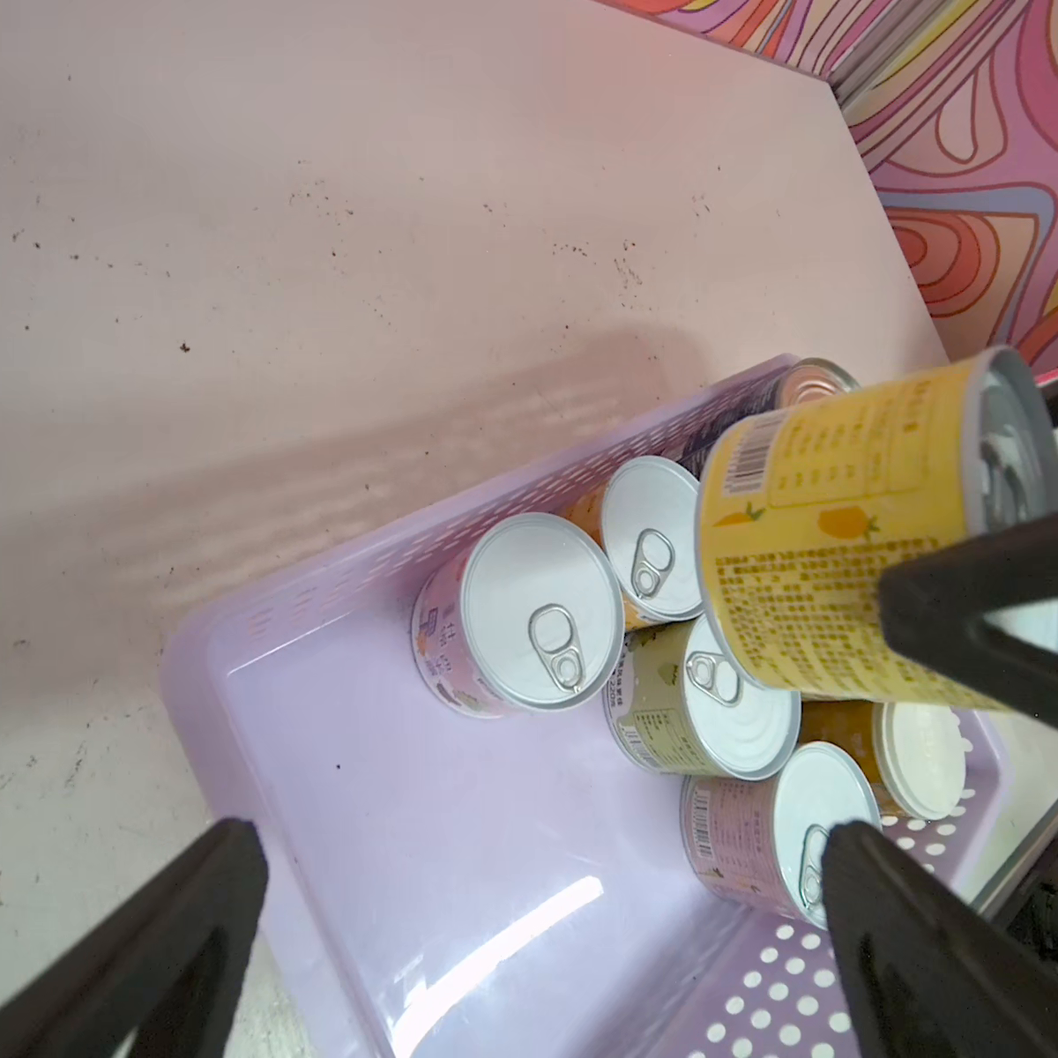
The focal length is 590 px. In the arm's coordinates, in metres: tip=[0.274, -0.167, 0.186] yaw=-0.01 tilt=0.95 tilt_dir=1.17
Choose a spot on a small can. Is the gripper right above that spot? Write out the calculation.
Small can: pixel (517, 641)
Spot straight below the gripper: (338, 807)
Error right in the image ≈ 0.049 m
Error up in the image ≈ 0.056 m
Image right, in the arm's axes = (cos(yaw), sin(yaw)) = (cos(-0.01), sin(-0.01)) = (1.000, -0.010)
Image up, in the arm's axes = (-sin(yaw), cos(yaw)) = (0.010, 1.000)
Move = error right · image right + error up · image up = 0.049 · (1.000, -0.010) + 0.056 · (0.010, 1.000) = (0.050, 0.056) m
Target = tip + move = (0.274, -0.167) + (0.050, 0.056) = (0.324, -0.111) m
Distance to move = √(0.050² + 0.056²) = 0.075 m
Lined up (within 0.02 m)? 0.075 ≥ 0.02, so no
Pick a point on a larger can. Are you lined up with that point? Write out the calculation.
Larger can: pixel (846, 482)
Spot straight below the gripper: (338, 807)
Error right in the image ≈ 0.068 m
Error up in the image ≈ 0.069 m
Image right, in the arm's axes = (cos(yaw), sin(yaw)) = (cos(-0.01), sin(-0.01)) = (1.000, -0.010)
Image up, in the arm's axes = (-sin(yaw), cos(yaw)) = (0.010, 1.000)
Move = error right · image right + error up · image up = 0.068 · (1.000, -0.010) + 0.069 · (0.010, 1.000) = (0.069, 0.068) m
Target = tip + move = (0.274, -0.167) + (0.069, 0.068) = (0.343, -0.099) m
Distance to move = √(0.069² + 0.068²) = 0.097 m
Lined up (within 0.02 m)? 0.097 ≥ 0.02, so no
